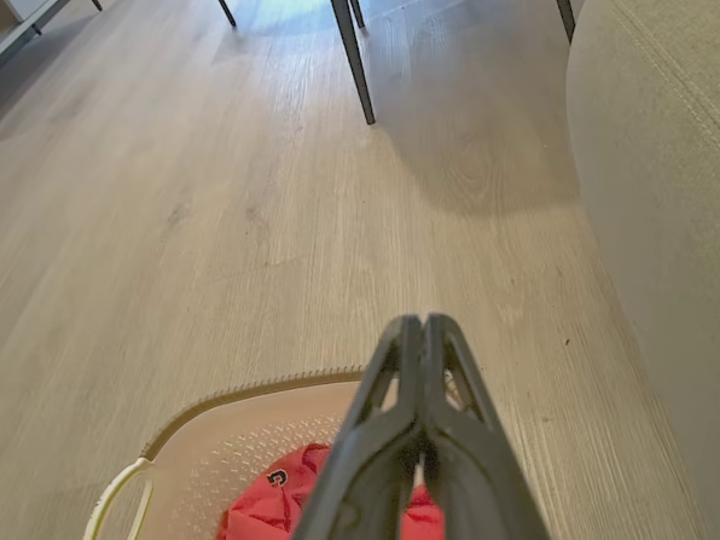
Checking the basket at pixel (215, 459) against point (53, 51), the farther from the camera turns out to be point (53, 51).
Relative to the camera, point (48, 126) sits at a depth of 178 cm.
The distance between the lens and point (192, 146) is 133 cm.
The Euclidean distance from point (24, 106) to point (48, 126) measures 33 cm.
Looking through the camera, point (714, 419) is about 32 cm away.
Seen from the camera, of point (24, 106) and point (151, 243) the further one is point (24, 106).
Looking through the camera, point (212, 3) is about 207 cm away.
